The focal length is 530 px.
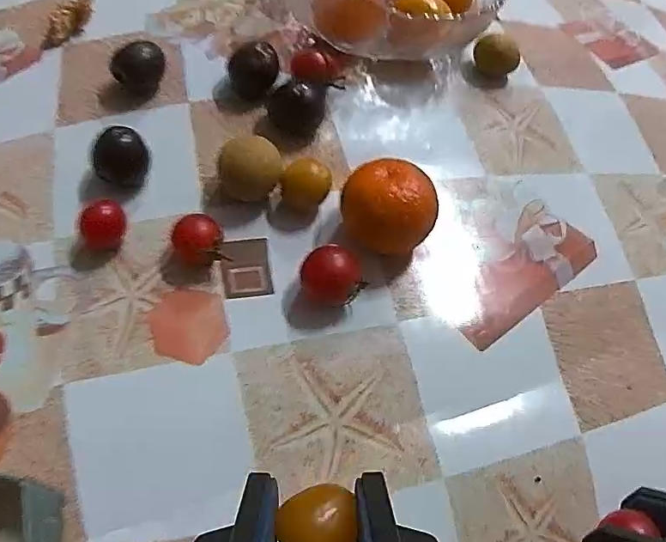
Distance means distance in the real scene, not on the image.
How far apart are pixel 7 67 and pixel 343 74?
18.8cm

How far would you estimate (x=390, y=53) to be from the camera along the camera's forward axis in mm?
258

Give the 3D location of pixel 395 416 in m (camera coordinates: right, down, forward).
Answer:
(0.024, 0.054, 0.192)

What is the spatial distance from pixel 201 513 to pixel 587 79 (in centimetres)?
33.3

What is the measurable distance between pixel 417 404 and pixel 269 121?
146 millimetres

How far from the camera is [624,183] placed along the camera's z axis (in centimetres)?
26.9

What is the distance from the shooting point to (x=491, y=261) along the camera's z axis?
22.9cm

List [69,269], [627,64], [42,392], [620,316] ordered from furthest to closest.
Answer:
[627,64] → [620,316] → [69,269] → [42,392]

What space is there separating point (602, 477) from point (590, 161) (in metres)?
0.171

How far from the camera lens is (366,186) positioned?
0.200 m

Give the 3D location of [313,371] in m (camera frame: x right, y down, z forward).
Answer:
(-0.007, 0.037, 0.195)

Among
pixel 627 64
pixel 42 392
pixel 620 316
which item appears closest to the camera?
pixel 42 392

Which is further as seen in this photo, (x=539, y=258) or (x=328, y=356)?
(x=539, y=258)

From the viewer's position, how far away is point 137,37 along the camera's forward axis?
0.261 metres

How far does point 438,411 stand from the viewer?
7.66 inches

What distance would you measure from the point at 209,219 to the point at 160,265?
2.8 centimetres

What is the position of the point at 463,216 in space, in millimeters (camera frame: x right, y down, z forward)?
(59, -26, 237)

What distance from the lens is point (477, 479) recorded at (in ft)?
0.607

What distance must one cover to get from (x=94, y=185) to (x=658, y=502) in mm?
252

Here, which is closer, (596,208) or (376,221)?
(376,221)

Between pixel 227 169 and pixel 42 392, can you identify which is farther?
pixel 227 169

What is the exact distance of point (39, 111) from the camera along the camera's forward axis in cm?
23.1

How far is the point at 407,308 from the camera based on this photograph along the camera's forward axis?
212mm
